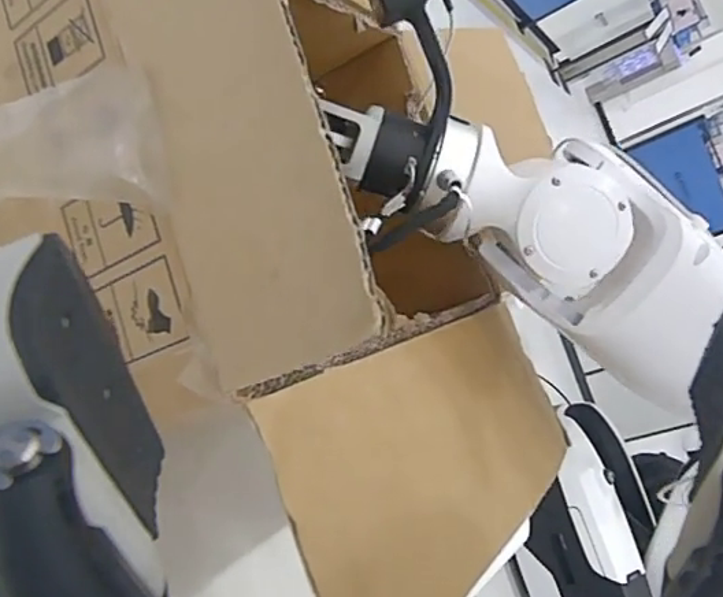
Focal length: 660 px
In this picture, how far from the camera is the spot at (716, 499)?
About 8cm.
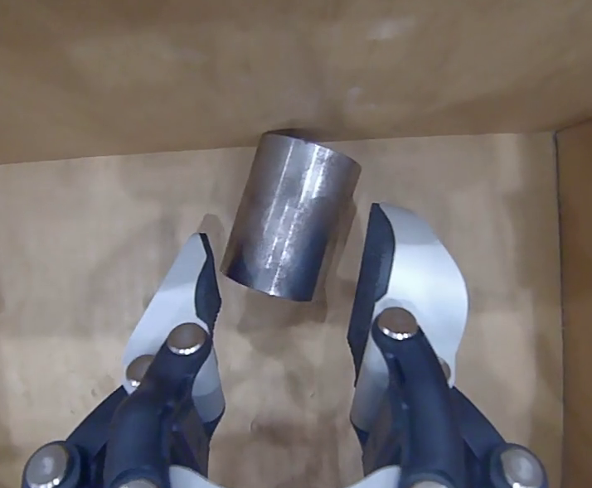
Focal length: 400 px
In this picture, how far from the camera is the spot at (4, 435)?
About 42cm.
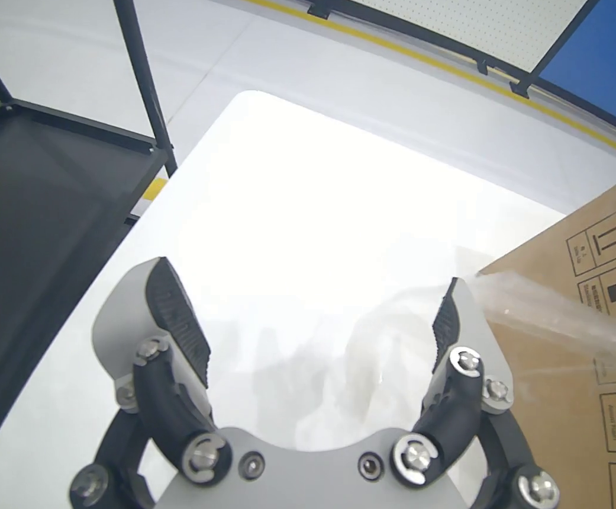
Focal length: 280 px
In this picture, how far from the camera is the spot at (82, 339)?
About 21cm.
